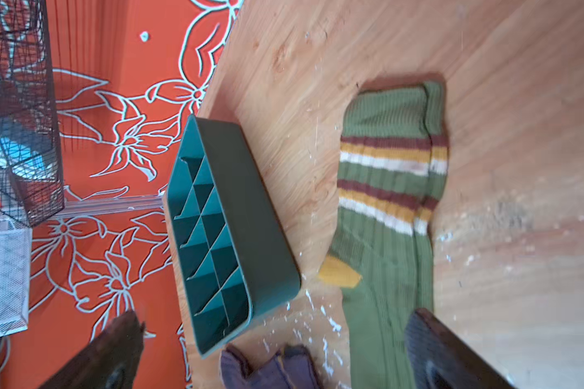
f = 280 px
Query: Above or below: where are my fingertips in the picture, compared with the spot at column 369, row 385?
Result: Above
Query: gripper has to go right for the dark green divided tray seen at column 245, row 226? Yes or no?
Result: No
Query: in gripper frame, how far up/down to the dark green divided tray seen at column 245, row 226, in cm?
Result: 14.2 down
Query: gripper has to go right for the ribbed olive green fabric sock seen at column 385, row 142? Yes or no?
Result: Yes
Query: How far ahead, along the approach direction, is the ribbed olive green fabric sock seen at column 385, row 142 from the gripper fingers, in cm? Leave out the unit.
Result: 17.2
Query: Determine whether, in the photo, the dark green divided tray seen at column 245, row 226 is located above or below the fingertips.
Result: Above
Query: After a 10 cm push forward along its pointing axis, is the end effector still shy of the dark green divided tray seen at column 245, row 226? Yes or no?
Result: Yes
